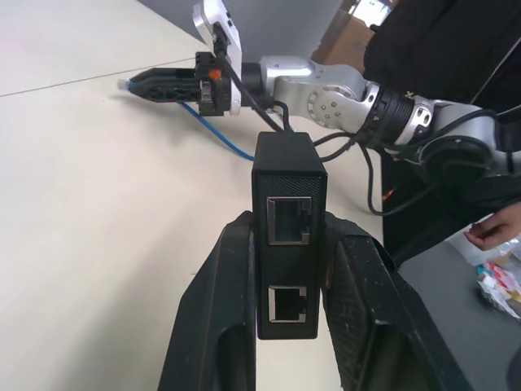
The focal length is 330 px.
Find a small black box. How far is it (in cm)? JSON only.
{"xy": [288, 174], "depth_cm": 8.1}
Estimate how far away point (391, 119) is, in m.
0.329
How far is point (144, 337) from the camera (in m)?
0.187
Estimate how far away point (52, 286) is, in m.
0.182
